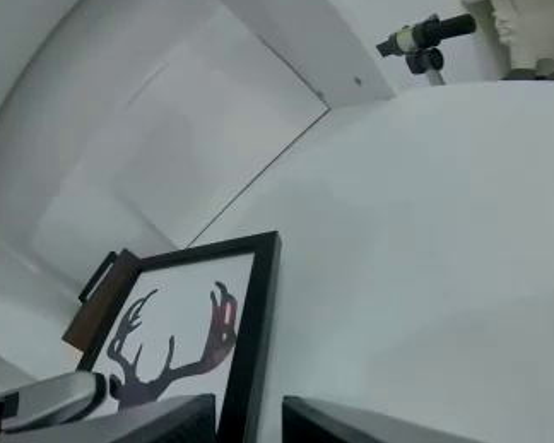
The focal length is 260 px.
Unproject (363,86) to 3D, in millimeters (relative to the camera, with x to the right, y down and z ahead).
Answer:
(124, -197, 360)

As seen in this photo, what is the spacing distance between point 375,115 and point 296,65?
218 millimetres

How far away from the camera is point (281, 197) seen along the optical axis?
1.110 ft

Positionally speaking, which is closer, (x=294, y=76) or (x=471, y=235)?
(x=471, y=235)

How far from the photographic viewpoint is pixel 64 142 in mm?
425

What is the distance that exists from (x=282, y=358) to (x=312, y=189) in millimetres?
194

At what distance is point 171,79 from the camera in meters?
0.451

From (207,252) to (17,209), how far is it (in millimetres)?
561

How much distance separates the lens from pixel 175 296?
177mm

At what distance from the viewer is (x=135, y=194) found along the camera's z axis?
1.558 ft

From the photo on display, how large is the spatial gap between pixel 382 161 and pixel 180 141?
0.375 metres

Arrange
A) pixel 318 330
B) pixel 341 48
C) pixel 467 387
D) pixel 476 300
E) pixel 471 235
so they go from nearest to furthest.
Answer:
pixel 467 387 → pixel 476 300 → pixel 471 235 → pixel 318 330 → pixel 341 48

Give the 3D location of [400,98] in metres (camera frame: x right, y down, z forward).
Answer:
(0.155, -0.158, 0.309)

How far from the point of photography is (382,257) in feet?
0.516

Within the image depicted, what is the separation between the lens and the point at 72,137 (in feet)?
1.405

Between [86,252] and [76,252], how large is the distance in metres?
0.027

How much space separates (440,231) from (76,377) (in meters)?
0.233

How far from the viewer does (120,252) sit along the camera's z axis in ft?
1.664

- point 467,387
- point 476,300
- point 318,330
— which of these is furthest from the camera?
point 318,330

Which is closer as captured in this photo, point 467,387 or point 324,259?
point 467,387

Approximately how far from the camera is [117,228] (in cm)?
49.3

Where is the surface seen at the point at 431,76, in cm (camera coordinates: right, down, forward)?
(26.0, -25.3, 39.5)

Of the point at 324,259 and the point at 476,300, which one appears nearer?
the point at 476,300
